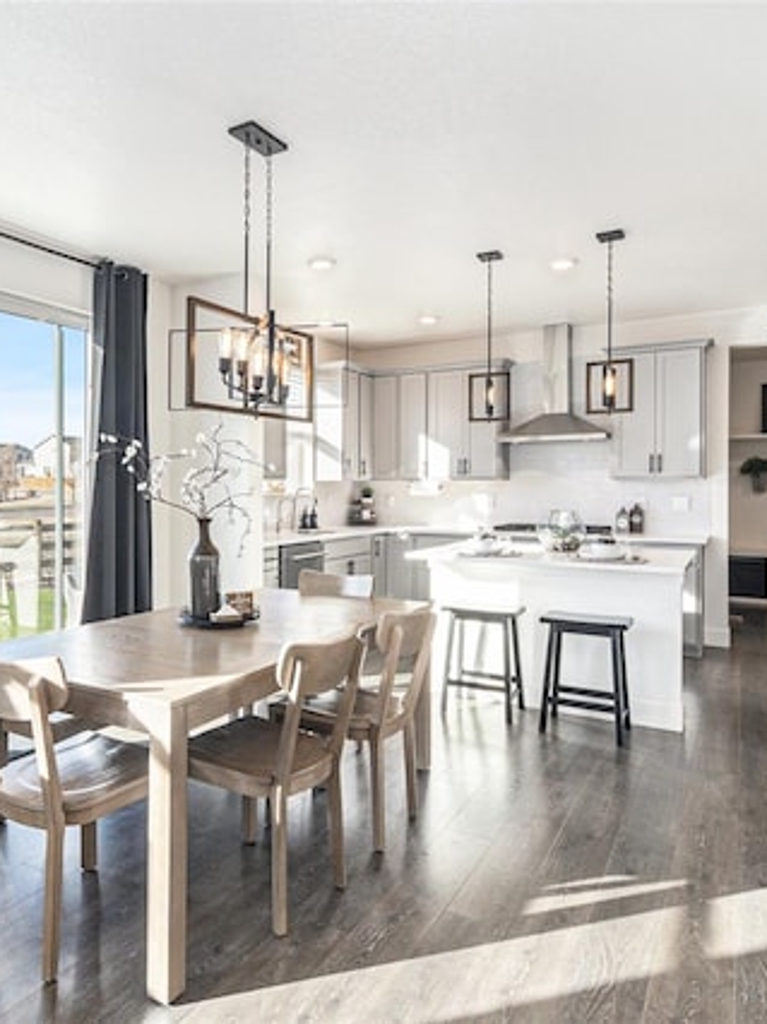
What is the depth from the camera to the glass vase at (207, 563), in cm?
299.8
